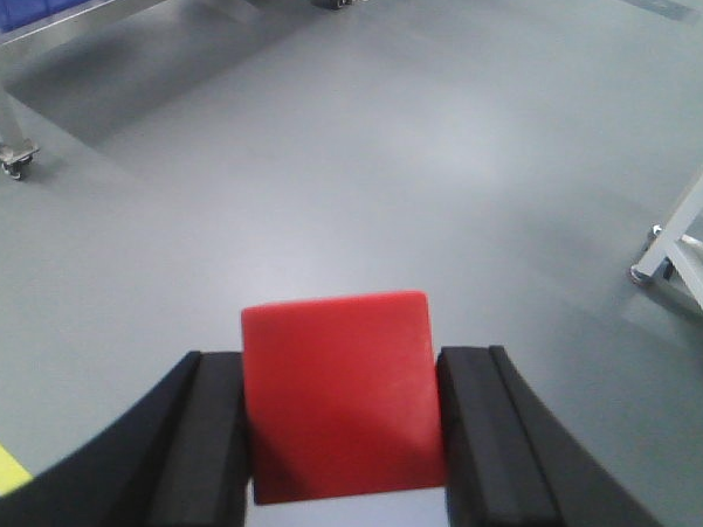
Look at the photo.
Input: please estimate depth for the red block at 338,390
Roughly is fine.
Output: Estimated at 13 cm.
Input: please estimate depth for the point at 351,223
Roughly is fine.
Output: Estimated at 155 cm.
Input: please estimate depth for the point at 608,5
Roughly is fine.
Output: Estimated at 256 cm.
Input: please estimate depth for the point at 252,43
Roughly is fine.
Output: Estimated at 207 cm.
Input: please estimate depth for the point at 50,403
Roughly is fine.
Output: Estimated at 115 cm.
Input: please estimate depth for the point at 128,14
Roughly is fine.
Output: Estimated at 150 cm.
